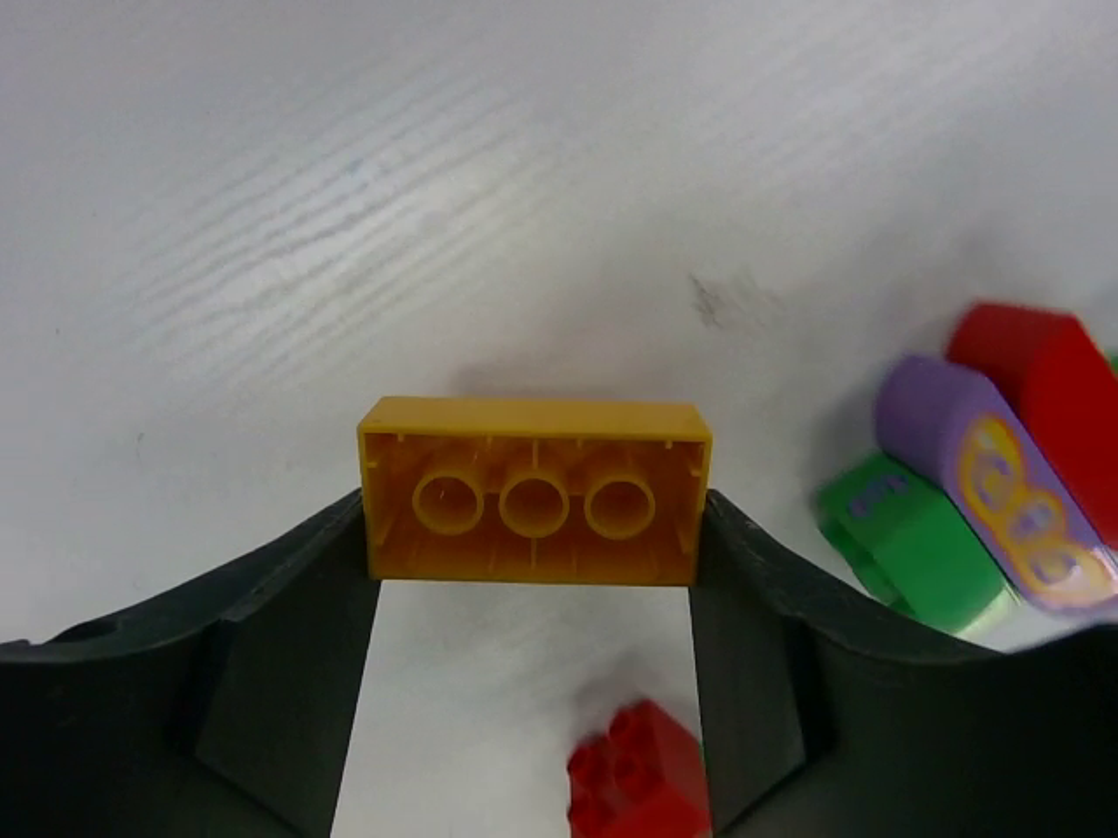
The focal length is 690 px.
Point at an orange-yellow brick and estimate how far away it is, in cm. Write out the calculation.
Position in the image: (486, 489)
Edges: (364, 486), (705, 495)
Size in the image = sqrt((705 - 364)**2 + (495 - 486)**2) = 341 px
Actual size ~ 6.0 cm
Distance from the camera = focal length * actual size / size in the image = 690 * 6.0 / 341 = 12.1 cm
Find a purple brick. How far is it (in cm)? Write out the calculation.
Position in the image: (945, 419)
Edges: (968, 520), (1039, 452)
Size in the image = sqrt((1039 - 968)**2 + (520 - 452)**2) = 98 px
Actual size ~ 1.8 cm
Distance from the camera = focal length * actual size / size in the image = 690 * 1.8 / 98 = 12.7 cm
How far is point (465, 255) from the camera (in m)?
0.147
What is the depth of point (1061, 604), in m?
0.135
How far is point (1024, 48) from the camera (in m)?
0.135
